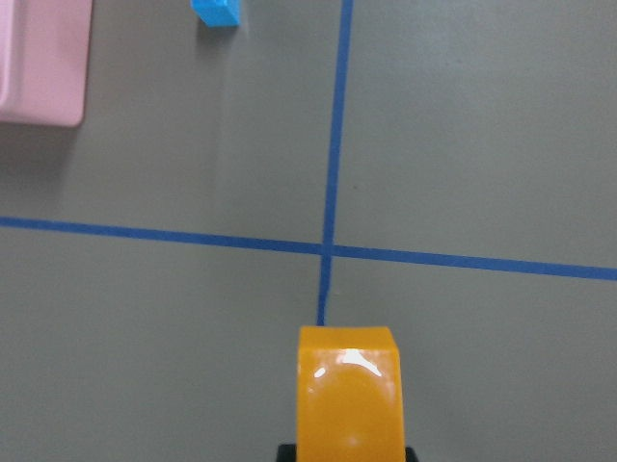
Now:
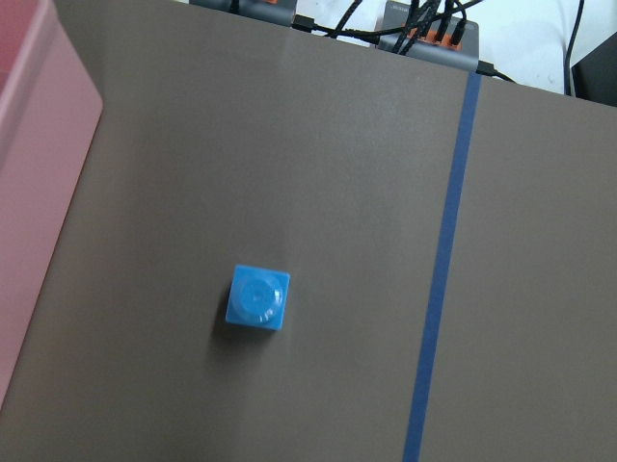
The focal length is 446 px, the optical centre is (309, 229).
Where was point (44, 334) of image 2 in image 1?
[106, 70]
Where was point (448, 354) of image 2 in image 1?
[368, 28]
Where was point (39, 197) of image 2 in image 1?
out of view
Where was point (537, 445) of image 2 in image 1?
[444, 79]
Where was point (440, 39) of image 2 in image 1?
out of view
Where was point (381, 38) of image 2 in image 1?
out of view
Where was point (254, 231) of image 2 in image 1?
out of view
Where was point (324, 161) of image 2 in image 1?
out of view
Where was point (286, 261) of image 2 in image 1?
out of view
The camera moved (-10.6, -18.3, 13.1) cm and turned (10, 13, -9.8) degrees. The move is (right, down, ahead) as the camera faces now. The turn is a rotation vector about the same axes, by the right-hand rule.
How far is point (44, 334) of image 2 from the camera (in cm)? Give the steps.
Match in image 1: (106, 70)
Lens distortion: small
Without the rotation = (106, 70) rotated by (-10, -13, 9.8) degrees = (12, 95)
Disparity in y = 95 - 334 = -239 px
Pixels from centre = 95 - 229 = -134 px
Depth = (focal length × move down - pixels from centre × move ahead) / disparity = (446 × (-18.3) - (-134) × 13.1) / (-239) = (-8161.8 - (-1755.4)) / (-239) = -6406.4 / (-239) = 26.8 cm
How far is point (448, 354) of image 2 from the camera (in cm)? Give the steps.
Match in image 1: (368, 28)
Lens distortion: small
Without the rotation = (368, 28) rotated by (-10, -13, 9.8) degrees = (291, 121)
Disparity in y = 121 - 354 = -233 px
Pixels from centre = 121 - 229 = -108 px
Depth = (focal length × move down - pixels from centre × move ahead) / disparity = (446 × (-18.3) - (-108) × 13.1) / (-233) = (-8161.8 - (-1414.8)) / (-233) = -6747 / (-233) = 29.0 cm
